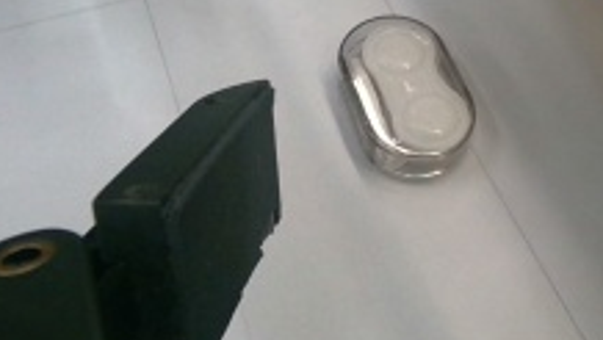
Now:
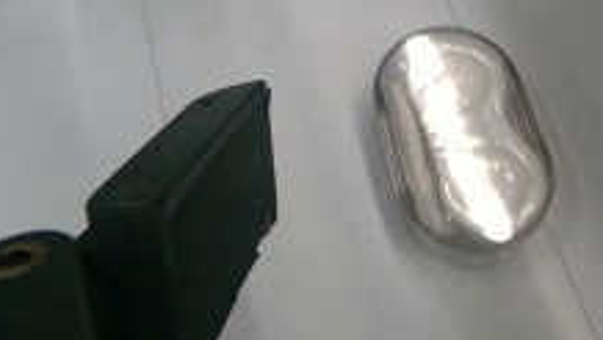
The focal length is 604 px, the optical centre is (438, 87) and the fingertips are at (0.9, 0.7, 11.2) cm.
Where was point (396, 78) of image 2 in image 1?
[354, 55]
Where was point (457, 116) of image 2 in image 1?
[402, 77]
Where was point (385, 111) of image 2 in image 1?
[349, 77]
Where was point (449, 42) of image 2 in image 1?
[392, 27]
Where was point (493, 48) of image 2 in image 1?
[426, 29]
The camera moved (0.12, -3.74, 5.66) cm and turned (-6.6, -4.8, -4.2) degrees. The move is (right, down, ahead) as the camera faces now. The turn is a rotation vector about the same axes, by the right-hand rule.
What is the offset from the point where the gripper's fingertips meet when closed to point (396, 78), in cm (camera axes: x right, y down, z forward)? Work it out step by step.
In image 1: (354, 55)
Lens distortion: small
With the camera's turn undone = (354, 55) rotated by (6.6, 4.8, 4.2) degrees = (409, -19)
Disparity in y = -19 - 78 = -97 px
Pixels from centre = -19 - 87 = -106 px
Depth = (focal length · move down - pixels from centre · move ahead) / disparity = (604 · (-3.74) - (-106) · 5.66) / (-97) = (-2258.96 - (-599.96)) / (-97) = -1659 / (-97) = 17.1 cm
Right of the camera = (x - centre x) · depth / focal length = (396 - 438) · 17.1 / 604 = -1.2 cm
Down from the camera = (y - centre y) · depth / focal length = (78 - 87) · 17.1 / 604 = -0.3 cm
From the fingertips = (right, down, depth) - fingertips = (-1.2, -0.3, 17.1) - (0.9, 0.7, 11.2) = (-2.1, -1.0, 5.9) cm
Between the fingers? no
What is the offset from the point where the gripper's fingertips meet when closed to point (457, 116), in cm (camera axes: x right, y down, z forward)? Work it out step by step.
In image 1: (402, 77)
Lens distortion: small
With the camera's turn undone = (402, 77) rotated by (6.6, 4.8, 4.2) degrees = (456, 6)
Disparity in y = 6 - 116 = -110 px
Pixels from centre = 6 - 87 = -81 px
Depth = (focal length · move down - pixels from centre · move ahead) / disparity = (604 · (-3.74) - (-81) · 5.66) / (-110) = (-2258.96 - (-458.46)) / (-110) = -1800.5 / (-110) = 16.4 cm
Right of the camera = (x - centre x) · depth / focal length = (457 - 438) · 16.4 / 604 = 0.5 cm
Down from the camera = (y - centre y) · depth / focal length = (116 - 87) · 16.4 / 604 = 0.8 cm
From the fingertips = (right, down, depth) - fingertips = (0.5, 0.8, 16.4) - (0.9, 0.7, 11.2) = (-0.4, 0.1, 5.2) cm
Between the fingers? no
